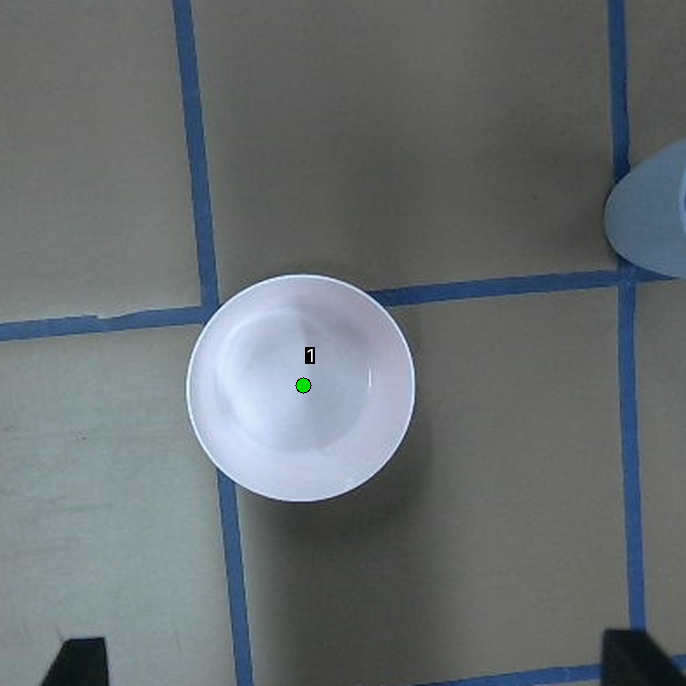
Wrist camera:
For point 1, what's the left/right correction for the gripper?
Left by 5 mm
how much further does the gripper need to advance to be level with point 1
About 306 mm
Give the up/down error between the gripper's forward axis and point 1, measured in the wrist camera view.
Up by 9 mm
